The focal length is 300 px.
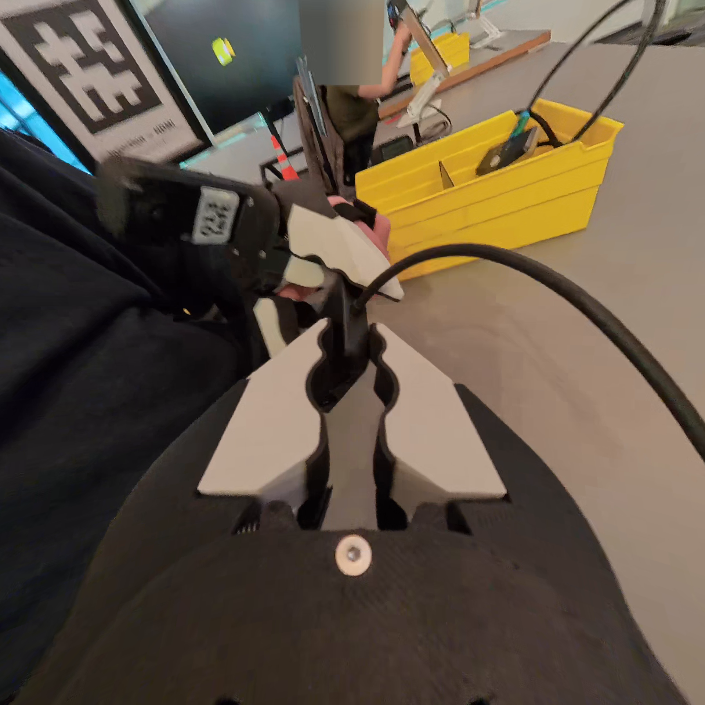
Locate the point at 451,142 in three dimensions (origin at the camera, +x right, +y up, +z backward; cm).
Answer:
(15.4, 32.6, -46.0)

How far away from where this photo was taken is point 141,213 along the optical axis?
0.554 ft

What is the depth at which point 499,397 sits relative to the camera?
24.7 centimetres

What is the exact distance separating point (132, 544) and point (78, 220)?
0.379 meters

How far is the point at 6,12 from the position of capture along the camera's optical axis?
0.435 meters

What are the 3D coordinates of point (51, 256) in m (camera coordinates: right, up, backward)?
(-0.249, 0.080, -0.244)

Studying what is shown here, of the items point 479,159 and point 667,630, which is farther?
point 479,159

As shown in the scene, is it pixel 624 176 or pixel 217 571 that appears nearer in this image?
pixel 217 571

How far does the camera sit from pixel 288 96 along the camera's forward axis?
293.4 centimetres

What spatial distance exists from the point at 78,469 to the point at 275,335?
0.511 feet

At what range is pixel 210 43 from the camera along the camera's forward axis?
8.876 feet

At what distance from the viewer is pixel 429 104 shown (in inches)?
50.10

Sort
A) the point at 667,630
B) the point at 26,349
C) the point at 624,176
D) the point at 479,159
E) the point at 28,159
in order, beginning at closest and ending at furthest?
the point at 667,630
the point at 26,349
the point at 28,159
the point at 624,176
the point at 479,159

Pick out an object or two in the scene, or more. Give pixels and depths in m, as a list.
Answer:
- orange cone (282,160): 3.176 m
- person (351,114): 1.762 m
- black HDMI plug (345,354): 0.140 m
- yellow bin (477,213): 0.340 m
- grey table (534,400): 0.235 m

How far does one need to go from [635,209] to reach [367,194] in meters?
0.366

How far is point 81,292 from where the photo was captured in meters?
0.249

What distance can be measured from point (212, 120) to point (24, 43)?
345.2 cm

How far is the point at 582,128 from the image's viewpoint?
31.2 centimetres
